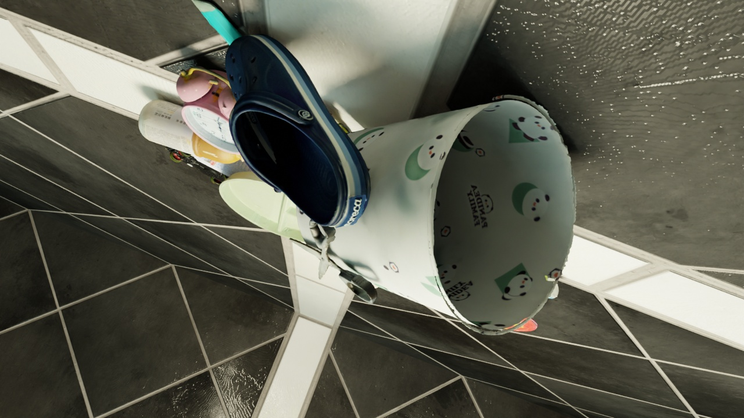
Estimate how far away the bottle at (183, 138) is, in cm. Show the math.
Opposite edges: (138, 121), (241, 157)
True span: about 17.1 cm
Span in pixels = sqrt((241 - 138)^2 + (157 - 121)^2) = 109 px
Focal length: about 530 px
Distance = focal length * true span / span in pixels = 530 * 17.1 / 109 = 83.1 cm
